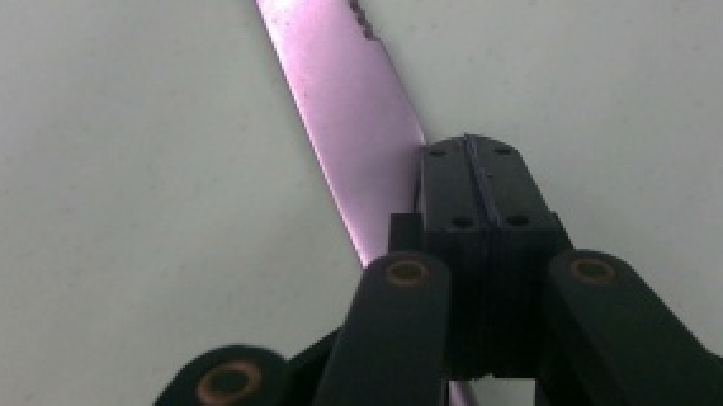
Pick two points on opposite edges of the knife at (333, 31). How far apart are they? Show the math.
True size ≈ 2.0 cm
Edge pixels: (277, 54), (366, 18)
Size in pixels = √((366 − 277)² + (54 − 18)²) = 96 px
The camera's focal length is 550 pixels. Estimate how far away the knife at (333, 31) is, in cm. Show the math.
Distance = focal length × true size / size in pixels = 550 × 2.0 / 96 = 11.5 cm
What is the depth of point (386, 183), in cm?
9.6
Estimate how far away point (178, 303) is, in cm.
11.0
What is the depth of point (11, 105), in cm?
11.1
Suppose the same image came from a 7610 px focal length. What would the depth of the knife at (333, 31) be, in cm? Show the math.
Distance = focal length × true size / size in pixels = 7610 × 2.0 / 96 = 158.5 cm
